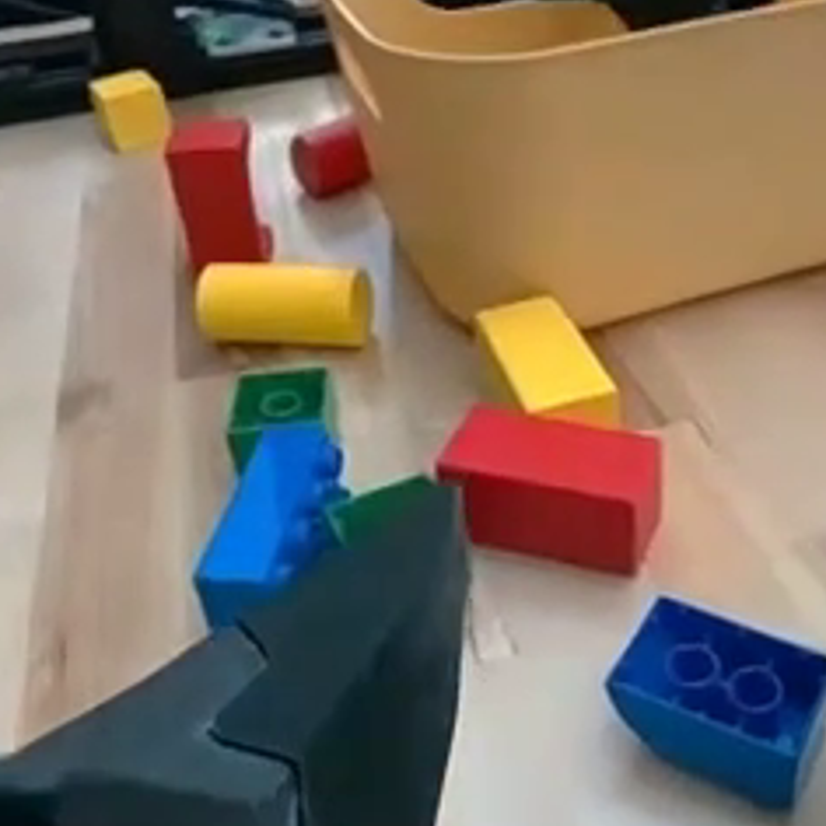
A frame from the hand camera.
**Would a 0.021 m slot accommodate the red block located at <554, 477> widthwise?**
No

**Along its longest axis, how long is the red block located at <554, 477>?**
Looks like 0.064 m.

**Give me the direct distance from the blue block located at <719, 687> to the red block located at <554, 477>.**
Around 0.076 m, point to point.

**What's the depth to the yellow cylinder?**
Depth: 0.421 m.

**Could you check which is nearer to the camera, the blue block located at <719, 687> or the green block located at <285, 397>?**
Going with the blue block.

**What is the depth value of the red block located at <554, 477>?**
Close to 0.318 m.

